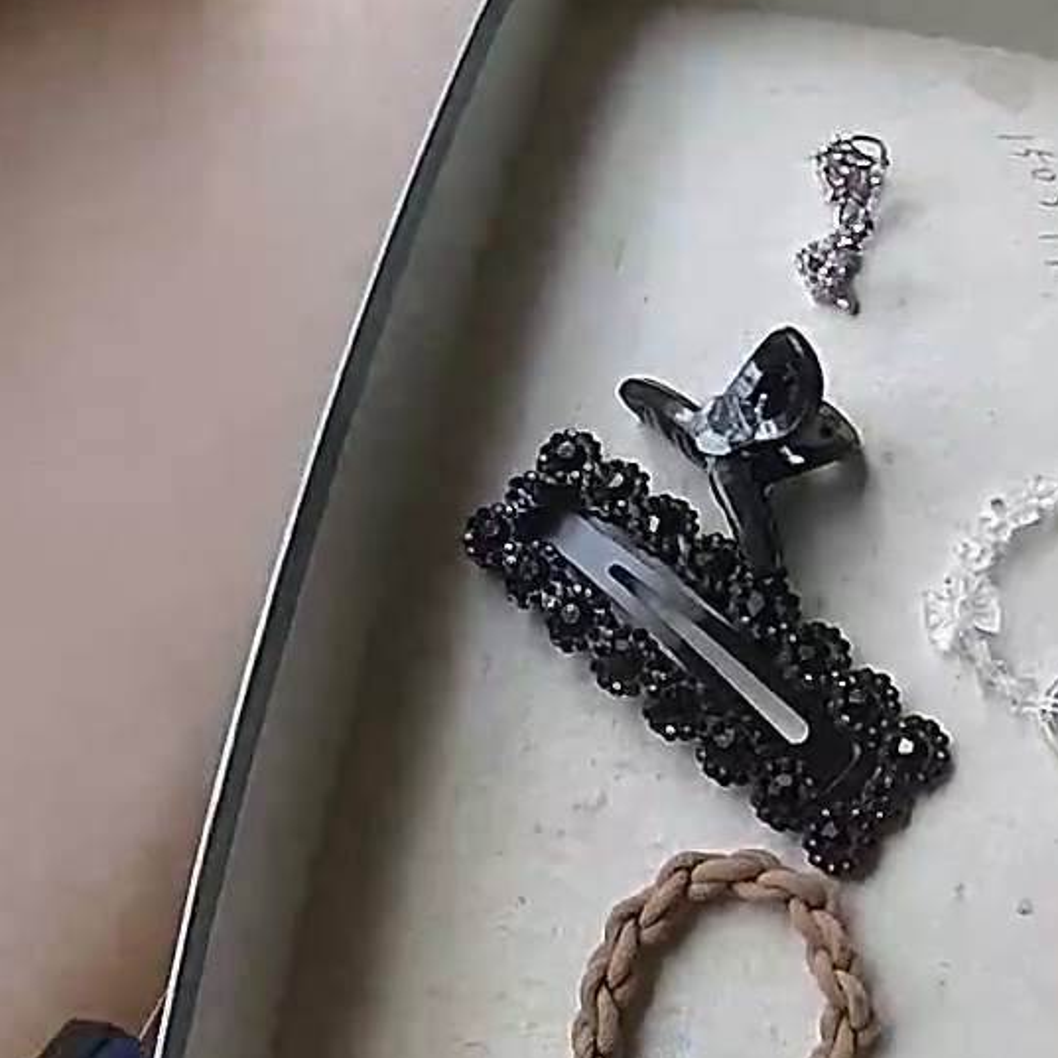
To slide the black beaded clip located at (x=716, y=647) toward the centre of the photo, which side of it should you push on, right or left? right
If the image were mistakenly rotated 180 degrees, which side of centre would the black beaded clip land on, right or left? left
